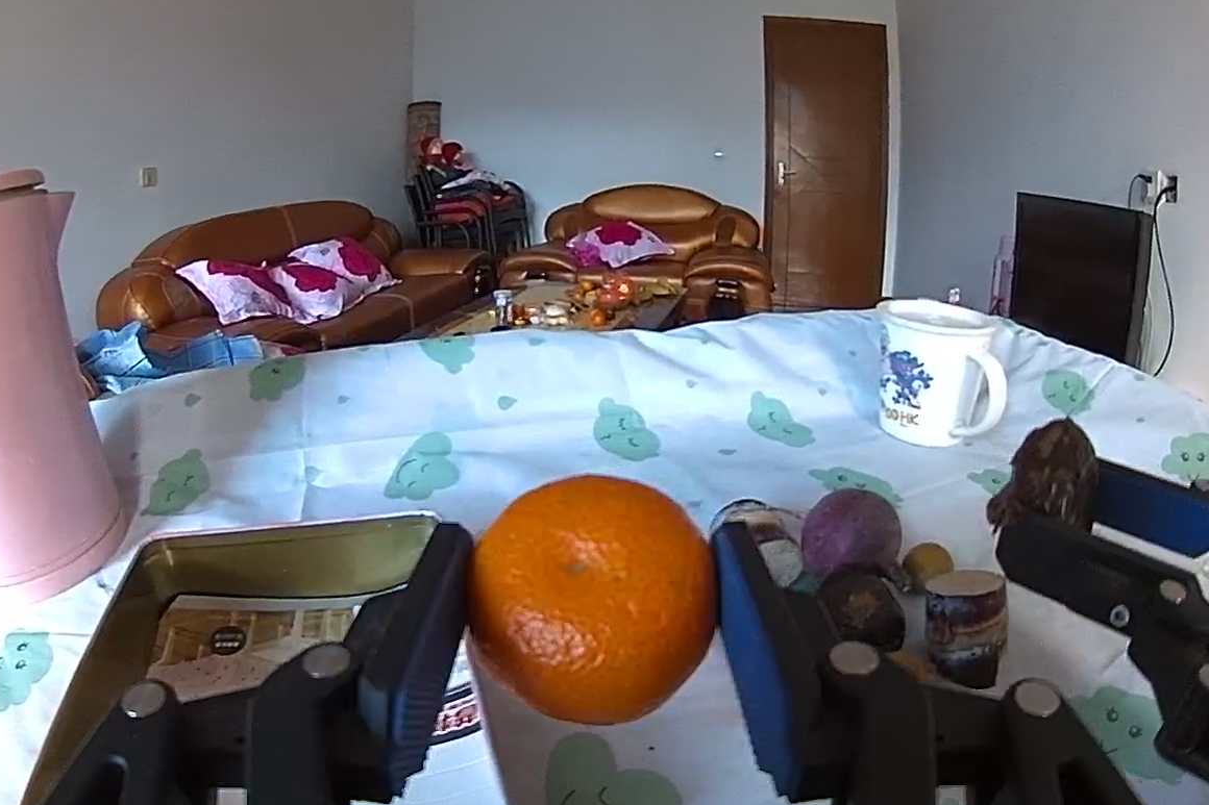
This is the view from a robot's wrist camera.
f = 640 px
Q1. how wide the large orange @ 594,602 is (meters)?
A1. 0.042 meters

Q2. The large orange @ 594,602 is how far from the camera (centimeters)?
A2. 9.7 centimeters

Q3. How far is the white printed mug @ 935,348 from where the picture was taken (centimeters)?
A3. 40.9 centimeters

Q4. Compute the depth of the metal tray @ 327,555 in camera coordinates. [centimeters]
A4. 26.8 centimeters

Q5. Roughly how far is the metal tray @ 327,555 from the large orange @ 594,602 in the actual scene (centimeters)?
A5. 21.5 centimeters

